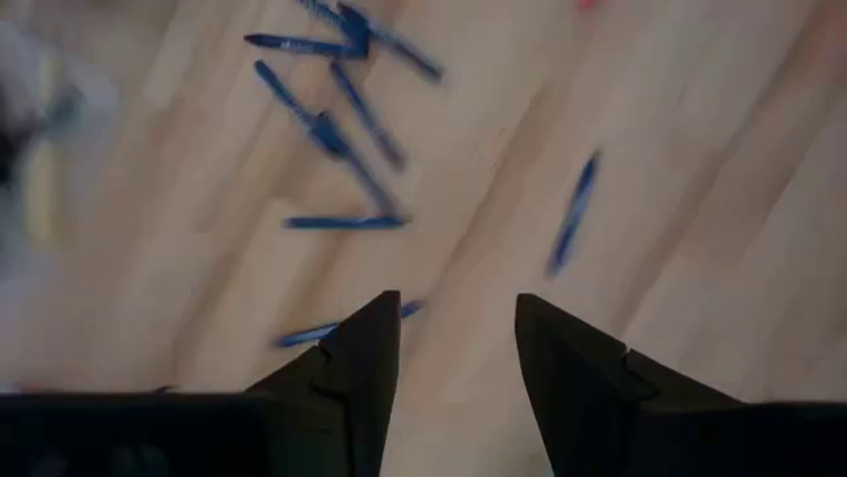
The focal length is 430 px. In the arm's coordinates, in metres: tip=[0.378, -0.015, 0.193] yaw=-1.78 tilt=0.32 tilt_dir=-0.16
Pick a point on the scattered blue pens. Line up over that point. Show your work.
Scattered blue pens: at (331, 135)
Spot straight below the gripper: (445, 261)
Gap right in the image: about -0.080 m
Gap up in the image: about 0.089 m
Image right, in the arm's axes = (cos(yaw), sin(yaw)) = (cos(-1.78), sin(-1.78)) = (-0.208, -0.978)
Image up, in the arm's axes = (-sin(yaw), cos(yaw)) = (0.978, -0.208)
Move = gap right * image right + gap up * image up = -0.080 * (-0.208, -0.978) + 0.089 * (0.978, -0.208) = (0.104, 0.060) m
Target = tip + move = (0.378, -0.015) + (0.104, 0.060) = (0.482, 0.045) m
Distance to move = sqrt(0.104^2 + 0.060^2) = 0.120 m
Lined up before moving (within 0.02 m)? 0.120 >= 0.02, so no
